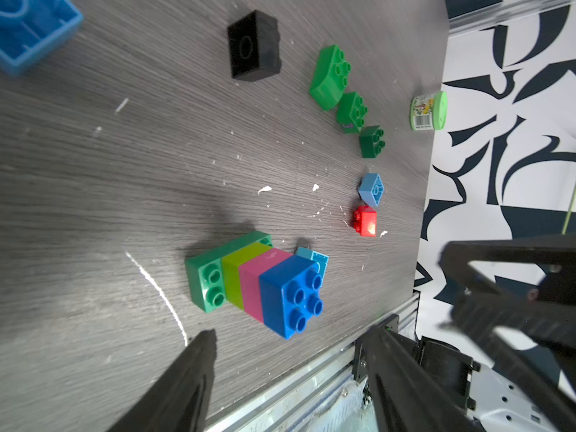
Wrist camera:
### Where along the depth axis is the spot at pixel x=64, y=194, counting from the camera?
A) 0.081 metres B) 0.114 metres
B

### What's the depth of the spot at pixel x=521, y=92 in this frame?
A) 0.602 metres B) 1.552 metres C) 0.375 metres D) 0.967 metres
A

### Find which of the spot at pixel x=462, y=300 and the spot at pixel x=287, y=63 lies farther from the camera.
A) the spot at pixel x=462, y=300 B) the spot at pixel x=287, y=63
B

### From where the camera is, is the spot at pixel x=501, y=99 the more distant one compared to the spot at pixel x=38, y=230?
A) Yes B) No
A

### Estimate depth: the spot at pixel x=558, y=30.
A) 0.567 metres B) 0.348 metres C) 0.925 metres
A

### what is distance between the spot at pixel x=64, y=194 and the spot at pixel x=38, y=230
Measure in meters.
0.018 metres

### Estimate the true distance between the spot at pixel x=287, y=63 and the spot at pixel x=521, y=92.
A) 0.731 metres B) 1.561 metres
A

